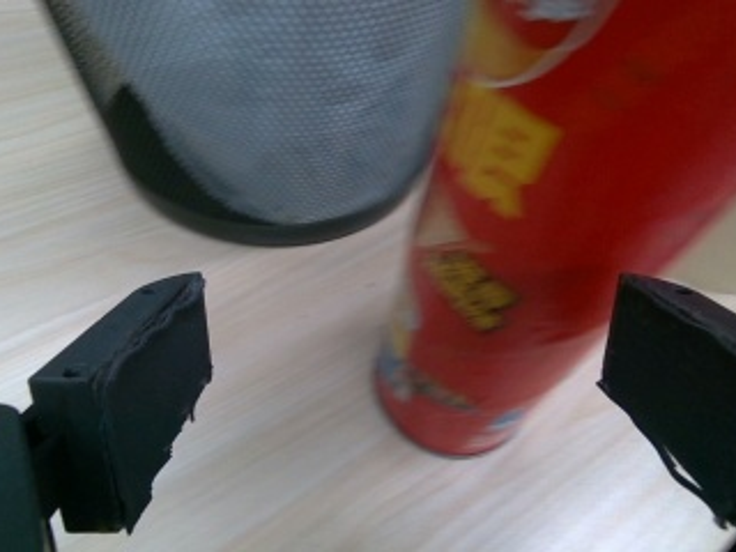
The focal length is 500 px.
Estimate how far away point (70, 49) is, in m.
0.210
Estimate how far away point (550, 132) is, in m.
0.091
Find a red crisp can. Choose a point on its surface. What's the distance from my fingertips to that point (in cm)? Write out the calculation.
Where the fingertips would meet: pixel (408, 309), depth ≈ 11.4 cm
Red crisp can: pixel (571, 219), depth ≈ 10.1 cm
Forward = object depth − fingertip depth = 10.1 − 11.4 = -1.3 cm
Right of the fingertips ≈ 3.2 cm
Down from the fingertips ≈ -1.9 cm
Straight-line distance = √(forward² + right² + down²) = √((-1.3)² + 3.2² + (-1.9)²) = 3.9 cm
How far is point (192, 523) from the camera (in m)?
0.183
